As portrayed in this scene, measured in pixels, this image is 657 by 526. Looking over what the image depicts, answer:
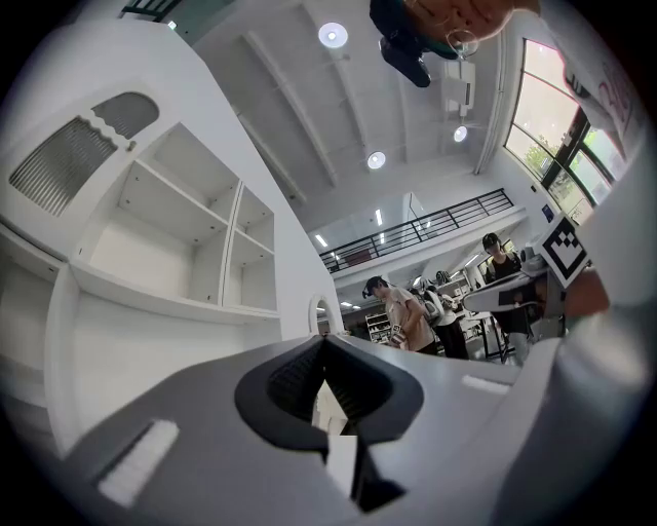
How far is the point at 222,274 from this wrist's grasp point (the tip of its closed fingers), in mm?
470

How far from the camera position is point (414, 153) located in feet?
15.267

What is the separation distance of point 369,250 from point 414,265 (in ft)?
4.877

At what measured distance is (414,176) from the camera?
4.949 meters

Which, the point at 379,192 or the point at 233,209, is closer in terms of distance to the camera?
the point at 233,209

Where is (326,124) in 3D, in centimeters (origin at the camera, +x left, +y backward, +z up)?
(0.9, -392.7, 427.6)

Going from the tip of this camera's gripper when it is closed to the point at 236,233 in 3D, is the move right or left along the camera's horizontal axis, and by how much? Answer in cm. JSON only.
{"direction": "left", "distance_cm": 37.1}

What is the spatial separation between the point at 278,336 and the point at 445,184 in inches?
276.95

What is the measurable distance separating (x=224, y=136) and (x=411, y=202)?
20.534 ft

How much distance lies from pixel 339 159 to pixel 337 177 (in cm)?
67.1

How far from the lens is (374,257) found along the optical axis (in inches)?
187.35

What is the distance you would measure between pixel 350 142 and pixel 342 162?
774mm

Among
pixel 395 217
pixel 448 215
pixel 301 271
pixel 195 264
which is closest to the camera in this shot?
pixel 195 264

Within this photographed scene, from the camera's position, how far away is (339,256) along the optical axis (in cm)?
509.7

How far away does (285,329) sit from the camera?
0.993 meters

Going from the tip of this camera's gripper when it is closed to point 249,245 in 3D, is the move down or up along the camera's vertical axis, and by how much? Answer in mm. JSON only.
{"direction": "up", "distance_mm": 125}

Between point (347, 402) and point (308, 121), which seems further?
point (308, 121)

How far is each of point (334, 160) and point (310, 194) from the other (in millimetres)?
1551

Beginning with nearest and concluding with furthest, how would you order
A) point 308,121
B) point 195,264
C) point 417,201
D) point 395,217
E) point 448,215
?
point 195,264 < point 308,121 < point 448,215 < point 417,201 < point 395,217

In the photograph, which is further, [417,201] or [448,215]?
[417,201]

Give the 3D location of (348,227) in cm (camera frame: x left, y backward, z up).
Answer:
(-83.6, -598.4, 132.8)

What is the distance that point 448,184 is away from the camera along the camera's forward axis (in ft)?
15.337

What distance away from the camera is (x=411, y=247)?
4202 millimetres

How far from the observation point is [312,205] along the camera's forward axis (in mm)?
5771

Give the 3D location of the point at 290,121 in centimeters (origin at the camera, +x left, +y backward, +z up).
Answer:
(110.7, -361.7, 415.3)

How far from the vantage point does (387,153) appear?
186.93 inches

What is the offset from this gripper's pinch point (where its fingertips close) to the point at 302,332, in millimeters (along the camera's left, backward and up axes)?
(211, -1075, -526)
